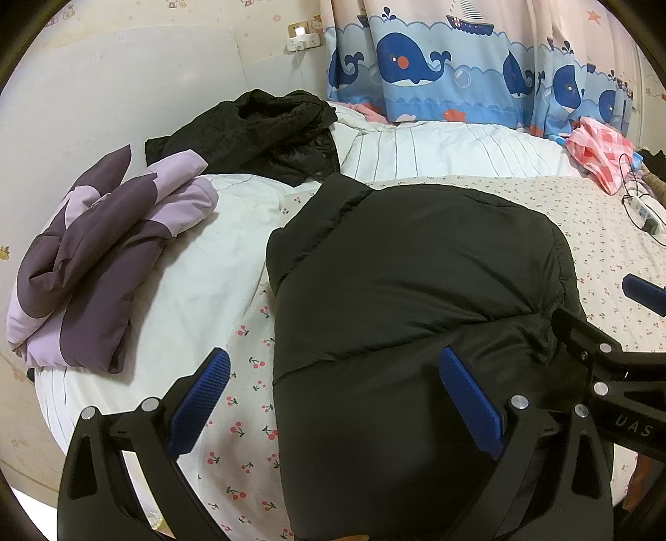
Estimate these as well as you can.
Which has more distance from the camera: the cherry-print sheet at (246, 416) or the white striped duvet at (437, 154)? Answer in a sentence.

Between the white striped duvet at (437, 154) and the cherry-print sheet at (246, 416), the one lying at greater depth is the white striped duvet.

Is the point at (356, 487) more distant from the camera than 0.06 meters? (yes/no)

yes

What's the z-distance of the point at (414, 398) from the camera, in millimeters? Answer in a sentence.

In this image, the depth of the point at (414, 398) is roughly 114 millimeters.

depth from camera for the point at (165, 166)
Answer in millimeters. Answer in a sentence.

The camera sees the point at (165, 166) at a depth of 263 millimeters.

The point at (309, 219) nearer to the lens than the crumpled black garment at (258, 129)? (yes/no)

yes

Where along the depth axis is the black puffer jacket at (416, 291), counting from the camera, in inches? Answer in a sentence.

The black puffer jacket at (416, 291) has a depth from the camera of 5.9 inches.

